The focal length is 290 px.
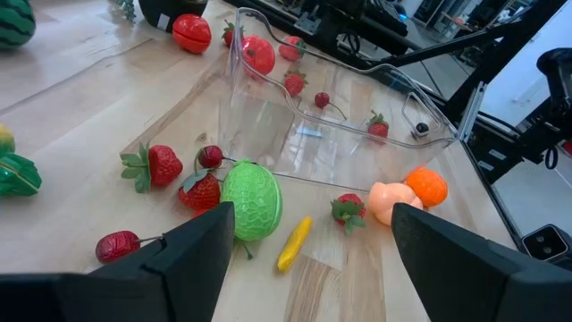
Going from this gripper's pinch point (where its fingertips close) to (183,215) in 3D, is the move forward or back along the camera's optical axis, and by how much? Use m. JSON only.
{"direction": "forward", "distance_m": 0.095}

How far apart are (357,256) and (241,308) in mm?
103

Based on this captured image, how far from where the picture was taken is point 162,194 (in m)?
0.209

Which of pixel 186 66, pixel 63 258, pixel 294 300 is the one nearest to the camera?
pixel 63 258

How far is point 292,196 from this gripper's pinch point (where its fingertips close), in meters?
0.144

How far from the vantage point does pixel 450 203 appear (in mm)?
335

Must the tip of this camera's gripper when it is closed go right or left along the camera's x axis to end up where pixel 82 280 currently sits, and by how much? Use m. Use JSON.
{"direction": "left", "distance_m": 0.037}

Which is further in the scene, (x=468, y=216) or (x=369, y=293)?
(x=468, y=216)

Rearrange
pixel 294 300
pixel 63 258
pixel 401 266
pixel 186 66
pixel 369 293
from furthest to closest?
1. pixel 186 66
2. pixel 401 266
3. pixel 369 293
4. pixel 294 300
5. pixel 63 258

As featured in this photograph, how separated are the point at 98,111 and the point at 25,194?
3.41 inches

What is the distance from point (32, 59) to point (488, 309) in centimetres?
34.5

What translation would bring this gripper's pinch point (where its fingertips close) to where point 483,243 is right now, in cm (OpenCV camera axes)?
(3.9, 0.1, -3.8)

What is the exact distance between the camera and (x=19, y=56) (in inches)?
9.58

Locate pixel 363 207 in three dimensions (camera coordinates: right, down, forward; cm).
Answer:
(7.0, 4.1, 27.2)

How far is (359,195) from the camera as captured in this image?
29.8cm

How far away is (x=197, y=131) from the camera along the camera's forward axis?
261 mm

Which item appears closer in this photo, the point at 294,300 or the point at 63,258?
the point at 63,258

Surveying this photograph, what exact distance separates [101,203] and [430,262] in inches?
7.67

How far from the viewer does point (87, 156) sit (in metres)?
0.206

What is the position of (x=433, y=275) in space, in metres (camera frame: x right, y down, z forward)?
(0.041, 0.032, 0.082)

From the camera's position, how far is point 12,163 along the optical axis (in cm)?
18.0

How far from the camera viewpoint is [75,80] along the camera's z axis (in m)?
0.249

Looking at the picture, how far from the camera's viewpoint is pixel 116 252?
6.52 inches

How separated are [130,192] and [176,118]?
88 mm

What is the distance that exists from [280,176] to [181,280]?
0.658ft

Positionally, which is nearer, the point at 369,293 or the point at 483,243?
the point at 483,243

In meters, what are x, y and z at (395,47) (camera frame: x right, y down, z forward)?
(0.260, -0.281, 0.698)
